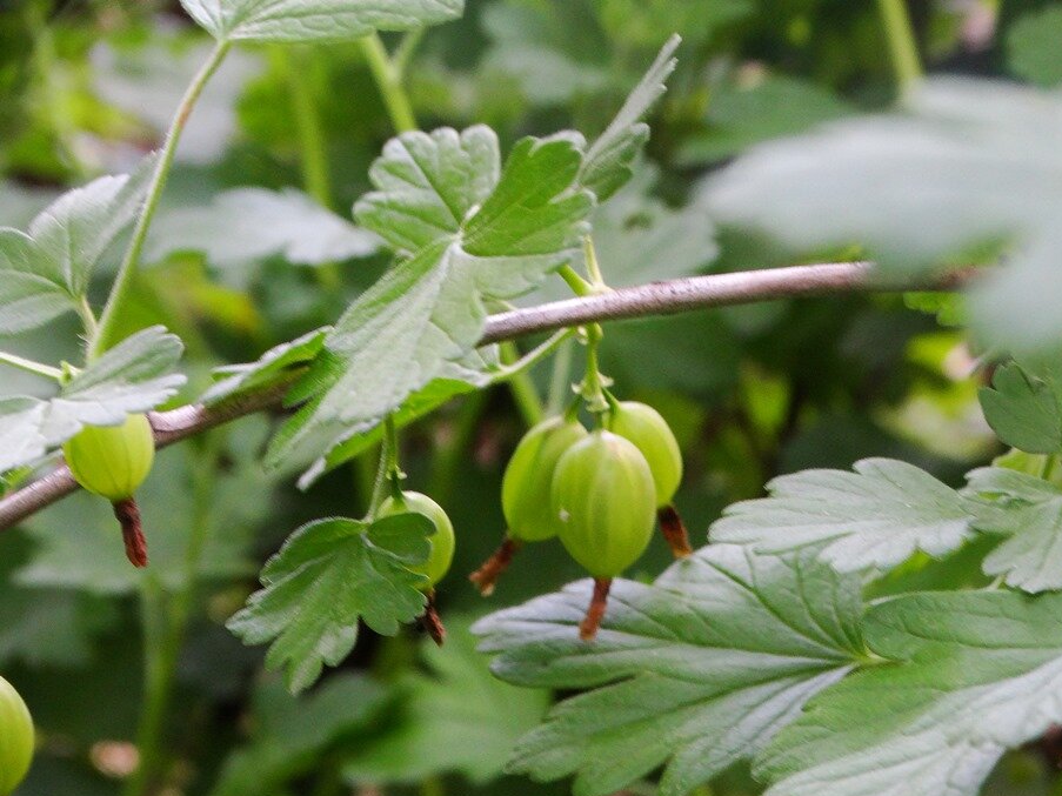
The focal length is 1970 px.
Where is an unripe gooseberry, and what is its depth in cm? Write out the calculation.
Pixel: (605, 502)
Opposite edges: (600, 430), (608, 575)
Span in the image = sqrt((608 - 600)^2 + (575 - 430)^2) = 145 px
Physical span: about 1.3 cm
Distance = focal length * physical span / span in the image = 1970 * 1.3 / 145 = 17.7 cm
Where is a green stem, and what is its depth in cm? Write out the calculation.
Pixel: (151, 206)
Opposite edges: (93, 358), (222, 42)
Span in the image = sqrt((222 - 93)^2 + (358 - 42)^2) = 341 px
Physical span: about 3.1 cm
Distance = focal length * physical span / span in the image = 1970 * 3.1 / 341 = 17.9 cm
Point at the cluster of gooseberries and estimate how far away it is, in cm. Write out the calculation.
Pixel: (593, 489)
Opposite edges: (487, 595), (639, 402)
Span in the image = sqrt((639 - 487)^2 + (595 - 402)^2) = 246 px
Physical span: about 2.3 cm
Distance = focal length * physical span / span in the image = 1970 * 2.3 / 246 = 18.4 cm
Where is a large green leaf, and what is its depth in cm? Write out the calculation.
Pixel: (679, 664)
Opposite edges: (522, 741), (859, 614)
Span in the image = sqrt((859 - 522)^2 + (741 - 614)^2) = 360 px
Physical span: about 3.5 cm
Distance = focal length * physical span / span in the image = 1970 * 3.5 / 360 = 19.2 cm
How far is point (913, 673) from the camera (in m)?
0.18
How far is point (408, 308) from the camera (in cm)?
17.0
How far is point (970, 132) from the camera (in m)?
0.13
